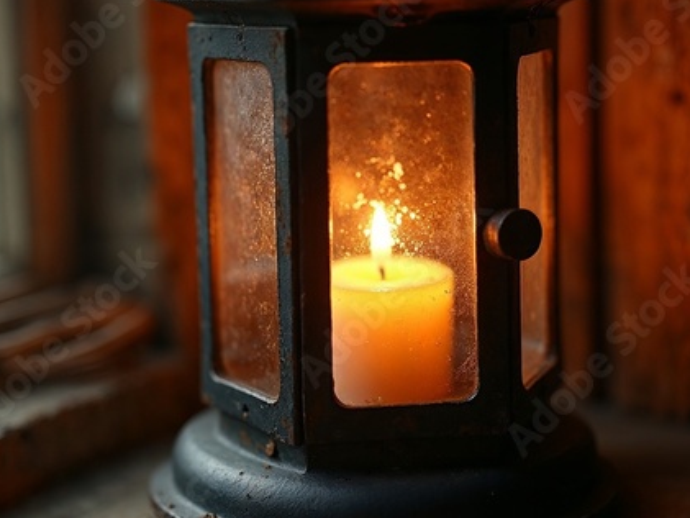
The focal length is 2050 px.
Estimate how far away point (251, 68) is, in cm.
81.8
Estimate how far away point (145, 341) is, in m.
1.03
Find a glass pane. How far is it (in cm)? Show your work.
Location: (404, 233)
Endpoints: (400, 63), (404, 404)
Size in the image = √((404 − 400)² + (404 − 63)²) = 341 px
Actual size ≈ 13.5 cm
Distance = focal length × actual size ÷ size in the image = 2050 × 13.5 ÷ 341 = 81.2 cm
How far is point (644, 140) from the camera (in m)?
0.98
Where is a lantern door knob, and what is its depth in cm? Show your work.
Location: (513, 233)
Endpoints: (484, 235), (541, 233)
Size in the image = √((541 − 484)² + (235 − 233)²) = 57 px
Actual size ≈ 2.2 cm
Distance = focal length × actual size ÷ size in the image = 2050 × 2.2 ÷ 57 = 79.1 cm
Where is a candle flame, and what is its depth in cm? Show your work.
Location: (381, 236)
Endpoints: (379, 204), (382, 271)
Size in the image = √((382 − 379)² + (271 − 204)²) = 67 px
Actual size ≈ 2.7 cm
Distance = focal length × actual size ÷ size in the image = 2050 × 2.7 ÷ 67 = 82.6 cm
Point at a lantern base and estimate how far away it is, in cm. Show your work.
Location: (377, 504)
Endpoints: (154, 504), (610, 504)
Size in the image = 610 − 154 = 456 px
Actual size ≈ 18.2 cm
Distance = focal length × actual size ÷ size in the image = 2050 × 18.2 ÷ 456 = 81.8 cm
